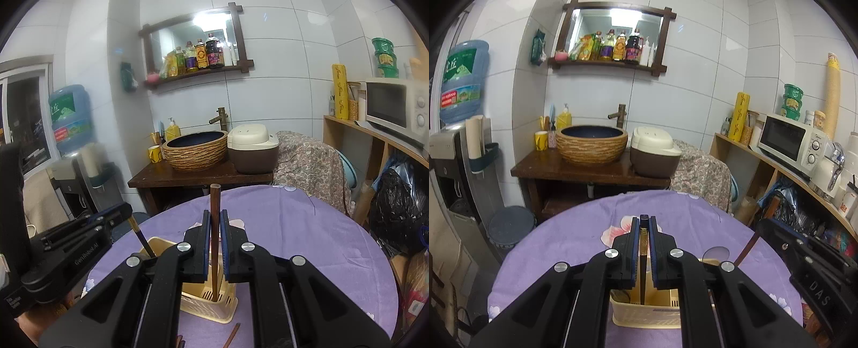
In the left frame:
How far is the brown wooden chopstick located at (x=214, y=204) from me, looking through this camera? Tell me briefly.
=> 11.3 cm.
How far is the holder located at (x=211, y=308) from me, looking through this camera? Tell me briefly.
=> 15.4 cm.
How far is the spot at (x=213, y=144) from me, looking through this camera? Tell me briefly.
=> 78.3 cm.
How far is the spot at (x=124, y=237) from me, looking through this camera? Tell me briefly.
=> 44.2 cm.
